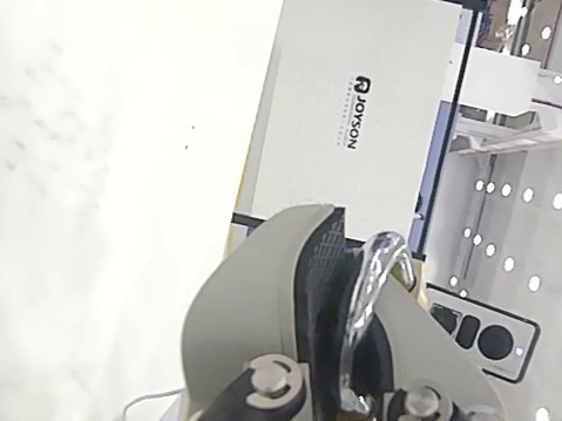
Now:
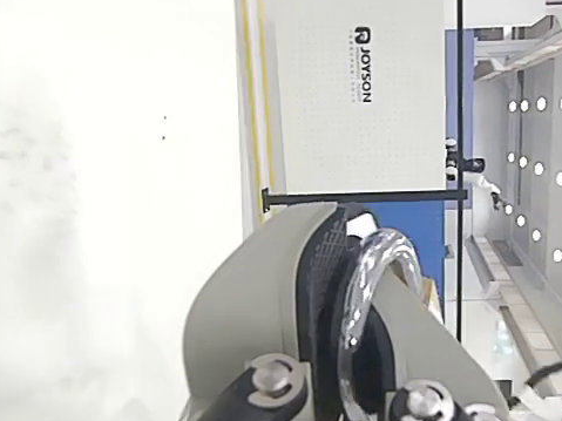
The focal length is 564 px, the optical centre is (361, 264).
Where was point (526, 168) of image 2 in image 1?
[478, 246]
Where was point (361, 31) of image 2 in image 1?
[362, 80]
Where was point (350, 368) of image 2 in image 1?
moved
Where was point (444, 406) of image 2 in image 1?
on the gripper
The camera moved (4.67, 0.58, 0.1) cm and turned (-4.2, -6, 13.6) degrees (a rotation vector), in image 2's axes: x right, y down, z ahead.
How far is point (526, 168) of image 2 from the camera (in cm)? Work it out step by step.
In image 1: (478, 246)
Lens distortion: small
With the camera's turn undone = (478, 246) rotated by (4.2, 6, -13.6) degrees = (529, 169)
Shift in x = 529 - 526 = 3 px, too small to triangulate
Depth by eye ≈ 690.2 cm
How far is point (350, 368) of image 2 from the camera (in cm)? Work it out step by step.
In image 1: it moved, so can't triangulate
Depth by eye ≈ 11.8 cm
